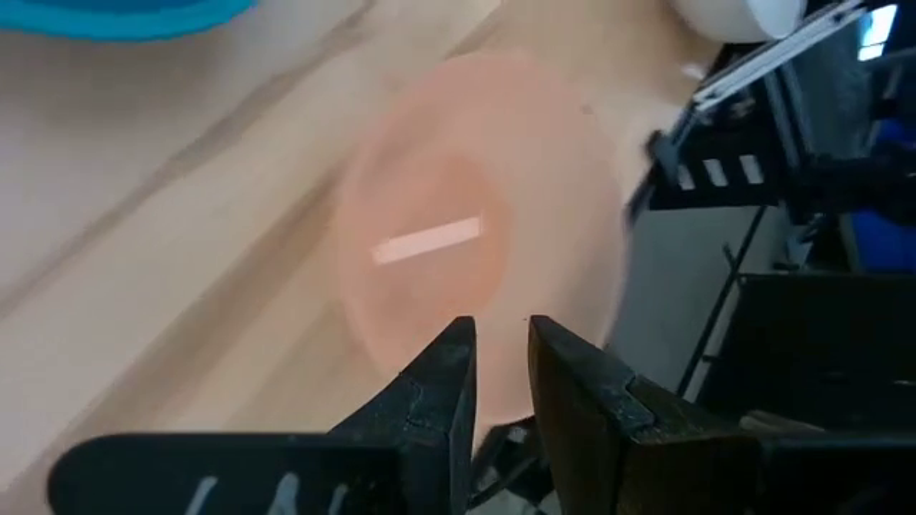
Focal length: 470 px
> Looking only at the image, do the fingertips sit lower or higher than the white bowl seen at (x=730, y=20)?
Lower.
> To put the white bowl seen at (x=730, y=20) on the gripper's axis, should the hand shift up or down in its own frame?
Up.
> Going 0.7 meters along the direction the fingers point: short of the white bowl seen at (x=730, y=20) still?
No.
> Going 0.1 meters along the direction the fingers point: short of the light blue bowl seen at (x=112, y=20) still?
No.
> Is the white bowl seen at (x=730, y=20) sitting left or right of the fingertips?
Right.
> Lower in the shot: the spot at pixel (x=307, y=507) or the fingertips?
The spot at pixel (x=307, y=507).
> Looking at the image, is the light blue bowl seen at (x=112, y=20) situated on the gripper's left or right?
Left.
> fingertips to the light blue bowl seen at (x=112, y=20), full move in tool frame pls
Left by 0.106 meters, up by 0.075 meters and forward by 0.043 meters.
